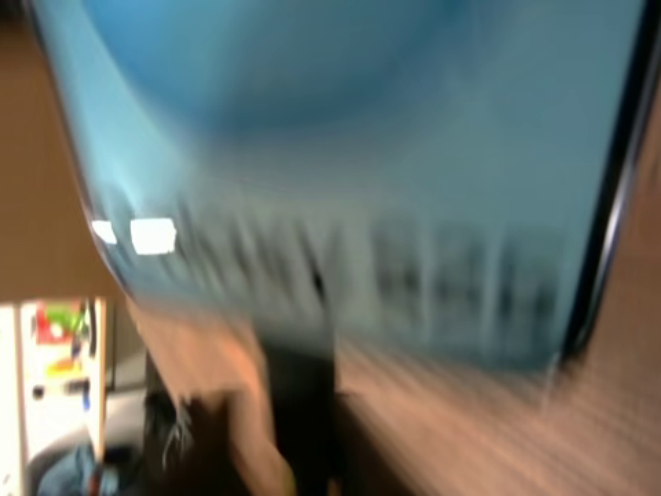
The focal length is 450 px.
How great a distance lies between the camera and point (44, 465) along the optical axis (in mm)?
1950

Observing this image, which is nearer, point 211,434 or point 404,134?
point 404,134

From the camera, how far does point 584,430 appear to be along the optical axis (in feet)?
0.484

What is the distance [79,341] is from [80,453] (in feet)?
1.851

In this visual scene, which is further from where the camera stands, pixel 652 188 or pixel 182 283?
pixel 652 188

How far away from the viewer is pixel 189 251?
64mm

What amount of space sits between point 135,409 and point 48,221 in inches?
69.73

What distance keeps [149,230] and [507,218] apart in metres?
0.048

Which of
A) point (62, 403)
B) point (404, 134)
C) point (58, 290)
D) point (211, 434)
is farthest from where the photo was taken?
point (62, 403)

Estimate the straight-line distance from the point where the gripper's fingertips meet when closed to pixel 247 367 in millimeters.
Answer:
267

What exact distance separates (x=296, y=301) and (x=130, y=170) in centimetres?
3.0

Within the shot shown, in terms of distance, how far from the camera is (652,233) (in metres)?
0.132

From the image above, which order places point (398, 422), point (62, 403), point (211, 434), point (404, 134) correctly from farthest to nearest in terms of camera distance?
point (62, 403)
point (398, 422)
point (211, 434)
point (404, 134)

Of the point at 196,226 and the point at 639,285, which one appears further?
the point at 639,285

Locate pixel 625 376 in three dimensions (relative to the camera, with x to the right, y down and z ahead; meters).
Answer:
(0.085, 0.037, 0.138)

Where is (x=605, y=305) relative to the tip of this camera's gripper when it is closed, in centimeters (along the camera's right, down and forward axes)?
(9.2, -1.8, 4.7)

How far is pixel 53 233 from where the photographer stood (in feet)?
2.089

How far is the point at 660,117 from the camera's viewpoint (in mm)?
129

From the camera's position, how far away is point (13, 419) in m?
1.894

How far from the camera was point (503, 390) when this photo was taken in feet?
0.557

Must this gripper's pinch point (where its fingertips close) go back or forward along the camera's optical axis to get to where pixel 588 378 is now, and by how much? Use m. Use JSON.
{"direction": "forward", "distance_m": 0.052}

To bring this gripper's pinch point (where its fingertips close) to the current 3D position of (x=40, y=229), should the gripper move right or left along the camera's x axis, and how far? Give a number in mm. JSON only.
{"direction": "left", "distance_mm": 424}

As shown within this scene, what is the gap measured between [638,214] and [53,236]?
716 millimetres

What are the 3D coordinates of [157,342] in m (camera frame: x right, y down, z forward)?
(-0.229, 0.125, 0.572)

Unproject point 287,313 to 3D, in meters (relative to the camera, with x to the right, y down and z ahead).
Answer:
(-0.006, 0.009, 0.062)

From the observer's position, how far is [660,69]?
0.424 feet

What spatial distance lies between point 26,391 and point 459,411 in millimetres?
2220
